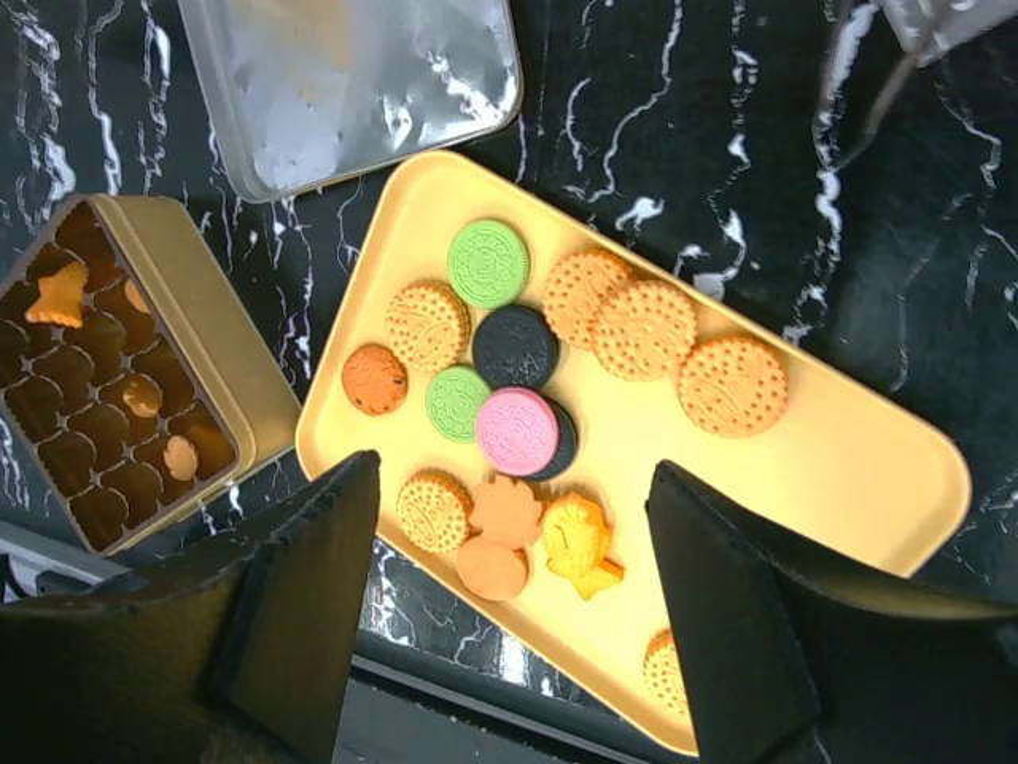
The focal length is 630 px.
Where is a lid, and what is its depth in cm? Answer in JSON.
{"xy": [323, 91], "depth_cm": 33.4}
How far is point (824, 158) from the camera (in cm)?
25.6
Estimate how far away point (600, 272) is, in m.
0.288
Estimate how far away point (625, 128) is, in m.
0.282
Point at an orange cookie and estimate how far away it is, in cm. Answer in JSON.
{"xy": [734, 382], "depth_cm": 27.7}
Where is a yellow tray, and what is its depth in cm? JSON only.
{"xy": [850, 470], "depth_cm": 27.8}
